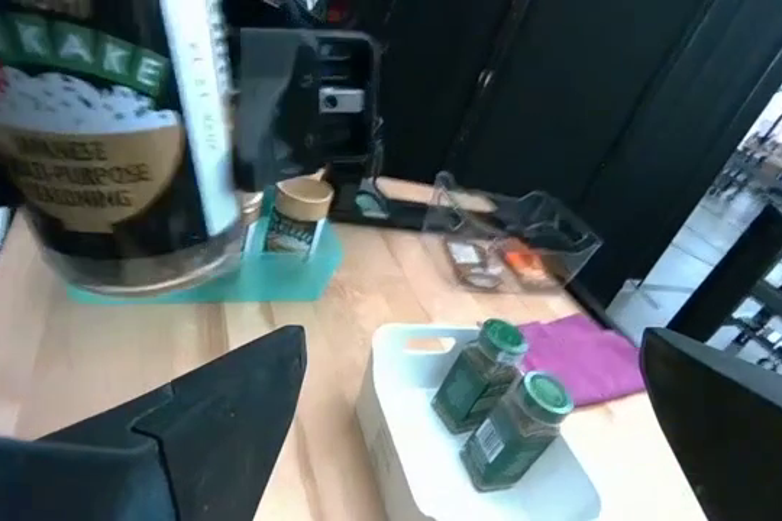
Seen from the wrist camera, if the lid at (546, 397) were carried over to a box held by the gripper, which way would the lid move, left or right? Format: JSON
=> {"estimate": "left"}
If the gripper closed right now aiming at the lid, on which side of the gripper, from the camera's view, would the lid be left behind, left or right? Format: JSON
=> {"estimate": "right"}
